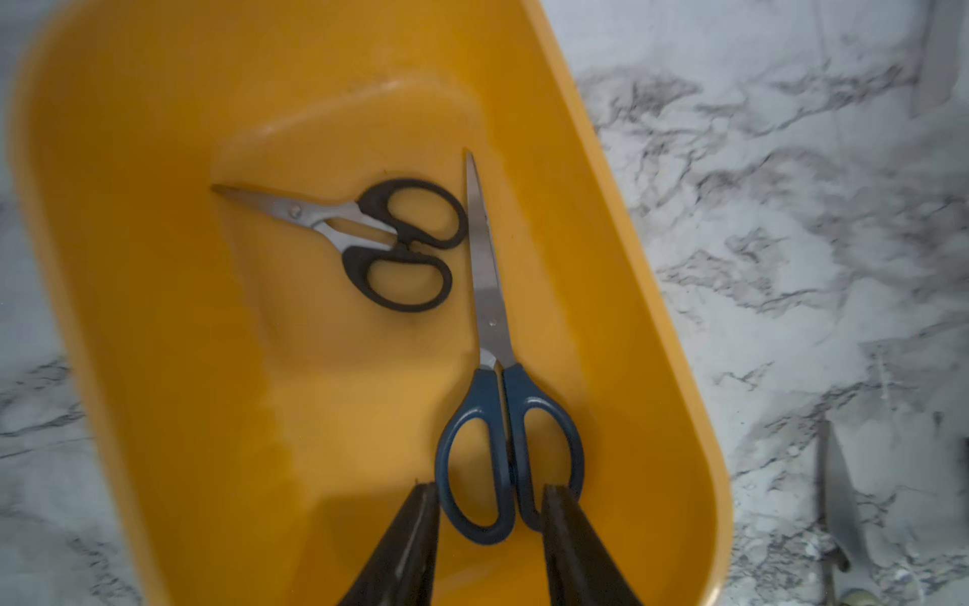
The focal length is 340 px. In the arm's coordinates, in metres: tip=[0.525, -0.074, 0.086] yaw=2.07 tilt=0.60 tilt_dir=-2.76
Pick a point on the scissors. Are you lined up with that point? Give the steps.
Scissors: at (499, 375)
Spot straight below the gripper: (478, 440)
Offset right in the image ≈ 0.011 m
Offset up in the image ≈ 0.028 m
Image right, in the arm's axes = (cos(yaw), sin(yaw)) = (cos(2.07), sin(2.07)) = (-0.479, 0.878)
Image up, in the arm's axes = (-sin(yaw), cos(yaw)) = (-0.878, -0.479)
Move = offset right × image right + offset up × image up = 0.011 × (-0.479, 0.878) + 0.028 × (-0.878, -0.479) = (-0.030, -0.004) m
Target = tip + move = (0.525, -0.074) + (-0.030, -0.004) = (0.495, -0.078) m
Length of the move = √((-0.030)² + (-0.004)²) = 0.030 m
Lined up (within 0.02 m)? 0.030 ≥ 0.02, so no
